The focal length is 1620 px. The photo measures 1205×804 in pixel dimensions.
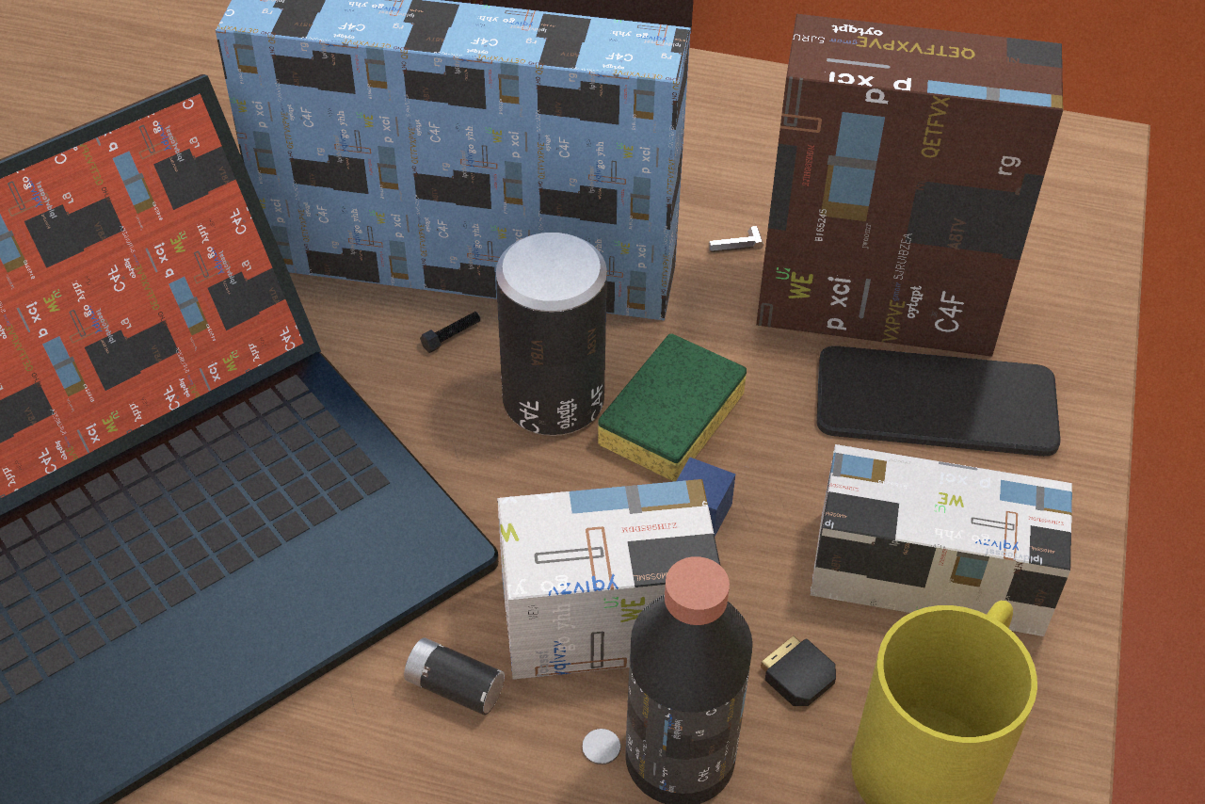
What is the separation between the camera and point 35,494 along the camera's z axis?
3.221 ft

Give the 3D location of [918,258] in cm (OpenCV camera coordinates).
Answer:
(20.0, -9.1, 102.8)

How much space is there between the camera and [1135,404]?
6.793 feet

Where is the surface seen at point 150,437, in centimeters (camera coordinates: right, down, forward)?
(-28.3, 2.2, 101.3)

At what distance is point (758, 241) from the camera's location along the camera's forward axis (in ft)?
3.750

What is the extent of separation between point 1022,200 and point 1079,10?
70.69 inches

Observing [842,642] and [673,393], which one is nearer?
[842,642]

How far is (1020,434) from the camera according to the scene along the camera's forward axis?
1.029 meters

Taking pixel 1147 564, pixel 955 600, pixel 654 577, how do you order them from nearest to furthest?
pixel 654 577
pixel 955 600
pixel 1147 564

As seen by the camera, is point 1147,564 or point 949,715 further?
point 1147,564

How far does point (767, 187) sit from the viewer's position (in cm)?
119.1

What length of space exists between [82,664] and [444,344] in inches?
12.48

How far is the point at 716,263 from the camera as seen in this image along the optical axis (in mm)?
1138

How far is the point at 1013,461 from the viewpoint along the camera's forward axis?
3.361ft

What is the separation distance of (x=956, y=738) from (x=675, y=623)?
0.148 m

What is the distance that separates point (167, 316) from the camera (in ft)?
3.290

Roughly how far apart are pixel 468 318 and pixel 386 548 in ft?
0.638
